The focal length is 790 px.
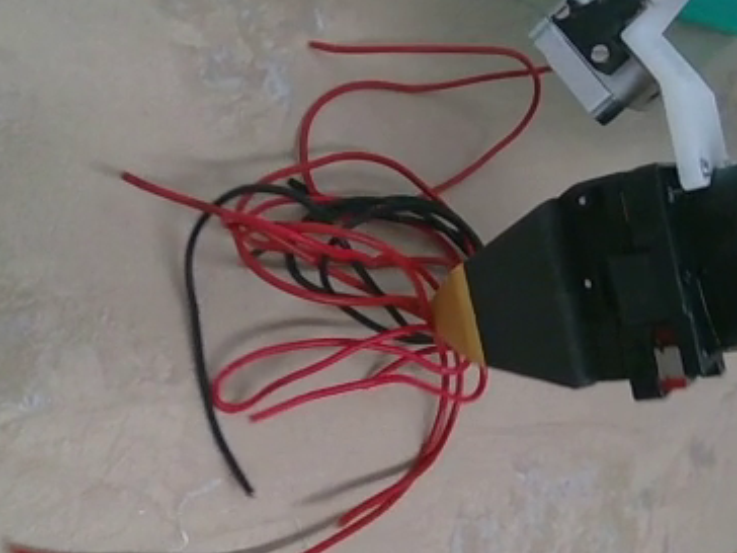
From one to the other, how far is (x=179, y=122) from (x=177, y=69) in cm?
2.2

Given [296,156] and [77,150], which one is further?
[296,156]

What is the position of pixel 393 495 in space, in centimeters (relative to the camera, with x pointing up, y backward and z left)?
(-8.9, -31.8, -1.0)

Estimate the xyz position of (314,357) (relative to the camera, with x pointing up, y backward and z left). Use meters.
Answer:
(-0.032, -0.314, 0.022)

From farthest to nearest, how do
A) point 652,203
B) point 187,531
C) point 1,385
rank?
1. point 187,531
2. point 1,385
3. point 652,203

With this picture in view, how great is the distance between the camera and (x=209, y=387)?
283mm

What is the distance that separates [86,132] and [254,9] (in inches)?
3.87

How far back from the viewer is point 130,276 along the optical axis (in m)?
0.28

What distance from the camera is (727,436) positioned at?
46.1 centimetres

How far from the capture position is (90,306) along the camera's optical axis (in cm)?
26.6

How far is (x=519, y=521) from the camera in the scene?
35.6 cm

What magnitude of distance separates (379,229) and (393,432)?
0.09m

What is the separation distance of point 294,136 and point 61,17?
0.10 metres

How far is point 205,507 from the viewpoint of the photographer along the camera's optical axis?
0.897 feet

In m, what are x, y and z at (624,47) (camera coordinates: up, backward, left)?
(0.070, -0.248, -0.078)

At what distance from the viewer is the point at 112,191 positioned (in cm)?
28.1

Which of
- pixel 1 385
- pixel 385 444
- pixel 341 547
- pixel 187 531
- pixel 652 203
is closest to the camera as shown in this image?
pixel 652 203

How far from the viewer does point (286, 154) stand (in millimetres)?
328

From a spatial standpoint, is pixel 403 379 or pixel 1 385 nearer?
pixel 1 385

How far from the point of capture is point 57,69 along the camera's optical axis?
28.0 cm

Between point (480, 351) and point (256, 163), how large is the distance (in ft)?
0.39

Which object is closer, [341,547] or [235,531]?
[235,531]

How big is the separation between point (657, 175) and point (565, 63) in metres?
0.06
